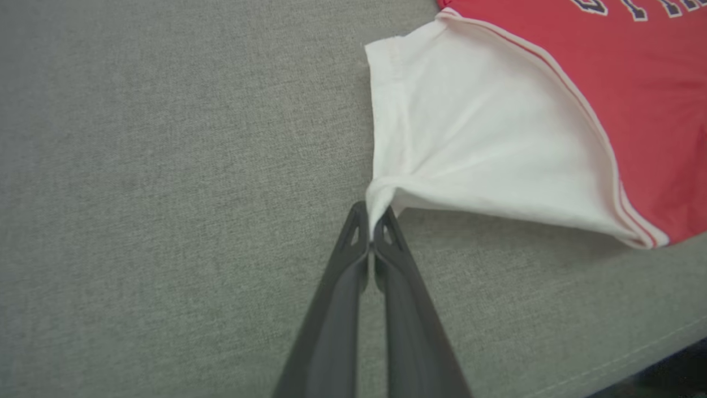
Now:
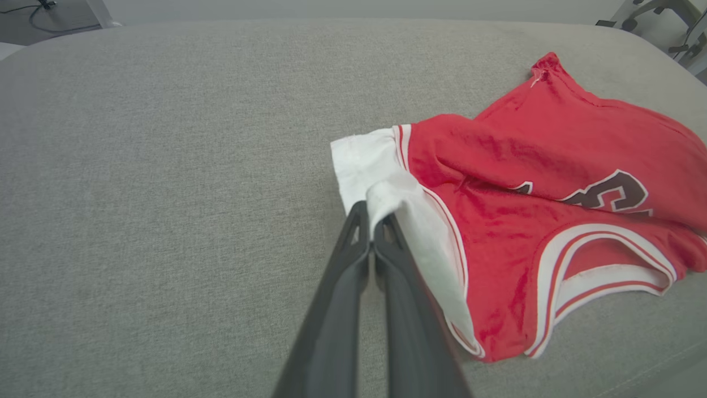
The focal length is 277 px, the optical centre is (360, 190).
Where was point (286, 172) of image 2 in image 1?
[358, 34]
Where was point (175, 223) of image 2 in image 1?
[230, 98]
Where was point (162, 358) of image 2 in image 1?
[240, 253]
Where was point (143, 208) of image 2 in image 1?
[187, 83]
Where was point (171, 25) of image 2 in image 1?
out of view
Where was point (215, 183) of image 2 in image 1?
[272, 50]
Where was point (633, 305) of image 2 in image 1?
out of view
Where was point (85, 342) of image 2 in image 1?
[139, 241]
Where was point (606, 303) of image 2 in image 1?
out of view
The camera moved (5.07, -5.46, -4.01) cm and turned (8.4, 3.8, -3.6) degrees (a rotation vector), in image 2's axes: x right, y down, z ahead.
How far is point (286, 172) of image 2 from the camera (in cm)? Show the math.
In image 1: (358, 34)
Lens distortion: small
Without the rotation = (358, 34) rotated by (-8.4, -3.8, 3.6) degrees = (348, 83)
Disparity in y = 83 - 172 = -89 px
Pixels from centre = 83 - 190 = -107 px
Depth = (focal length · move down - pixels from centre · move ahead) / disparity = (277 · (-5.46) - (-107) · (-4.01)) / (-89) = (-1512.42 - 429.07) / (-89) = -1941.49 / (-89) = 21.8 cm
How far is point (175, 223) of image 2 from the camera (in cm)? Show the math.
In image 1: (230, 98)
Lens distortion: small
Without the rotation = (230, 98) rotated by (-8.4, -3.8, 3.6) degrees = (217, 131)
Disparity in y = 131 - 223 = -92 px
Pixels from centre = 131 - 190 = -59 px
Depth = (focal length · move down - pixels from centre · move ahead) / disparity = (277 · (-5.46) - (-59) · (-4.01)) / (-92) = (-1512.42 - 236.59) / (-92) = -1749.01 / (-92) = 19.0 cm
